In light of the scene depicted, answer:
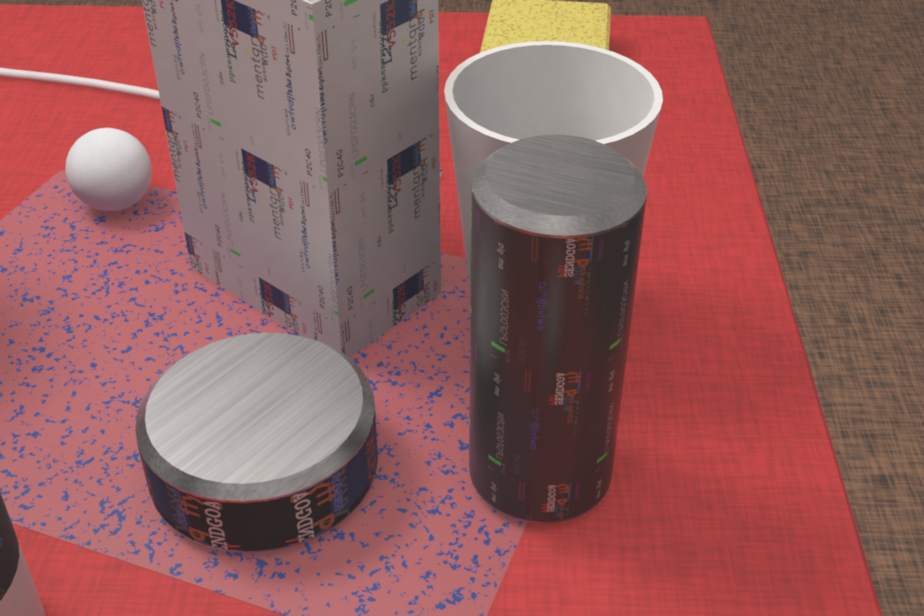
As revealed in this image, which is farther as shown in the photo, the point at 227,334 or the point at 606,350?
the point at 227,334

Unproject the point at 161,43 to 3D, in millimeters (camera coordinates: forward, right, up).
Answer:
(455, -118, 104)

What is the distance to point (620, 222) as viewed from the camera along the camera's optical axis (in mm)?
337

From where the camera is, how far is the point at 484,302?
0.364 meters

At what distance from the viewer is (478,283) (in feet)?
1.193

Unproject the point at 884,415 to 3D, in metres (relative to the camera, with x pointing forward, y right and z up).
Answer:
(1.670, 0.608, -0.154)

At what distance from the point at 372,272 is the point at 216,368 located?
79 millimetres

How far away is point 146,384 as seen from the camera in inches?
18.63

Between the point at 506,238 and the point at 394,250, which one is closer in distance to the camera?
the point at 506,238

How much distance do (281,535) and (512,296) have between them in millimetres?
122

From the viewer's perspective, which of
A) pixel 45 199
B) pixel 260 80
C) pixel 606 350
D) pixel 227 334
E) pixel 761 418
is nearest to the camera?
pixel 606 350

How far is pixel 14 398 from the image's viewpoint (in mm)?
467

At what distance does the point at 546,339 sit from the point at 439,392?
0.120m

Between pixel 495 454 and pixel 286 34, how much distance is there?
0.161m

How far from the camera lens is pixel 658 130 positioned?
62.9cm

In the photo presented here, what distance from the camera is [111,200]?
0.550 meters

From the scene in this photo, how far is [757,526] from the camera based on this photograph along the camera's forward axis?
0.417m

